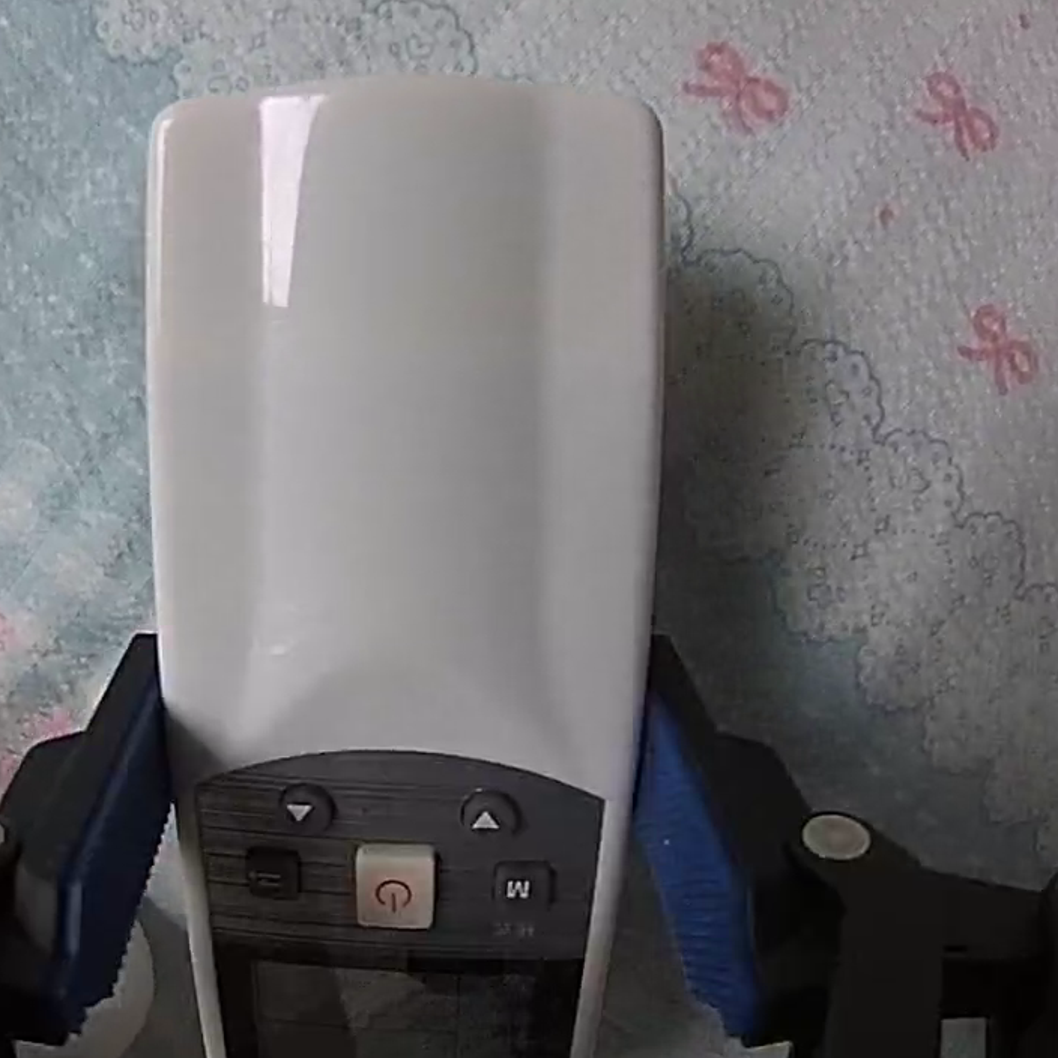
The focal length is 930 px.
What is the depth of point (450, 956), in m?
0.101
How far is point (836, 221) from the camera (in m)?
0.129
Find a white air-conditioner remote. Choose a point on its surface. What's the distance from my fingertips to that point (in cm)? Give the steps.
Where the fingertips would meet: pixel (401, 679), depth ≈ 12.9 cm
White air-conditioner remote: pixel (405, 284), depth ≈ 9.2 cm
Forward = object depth − fingertip depth = 9.2 − 12.9 = -3.7 cm
Right of the fingertips ≈ 0.0 cm
Down from the fingertips ≈ -5.1 cm
Distance = √(forward² + right² + down²) = √((-3.7)² + 0.0² + (-5.1)²) = 6.3 cm
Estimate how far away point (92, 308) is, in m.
0.147
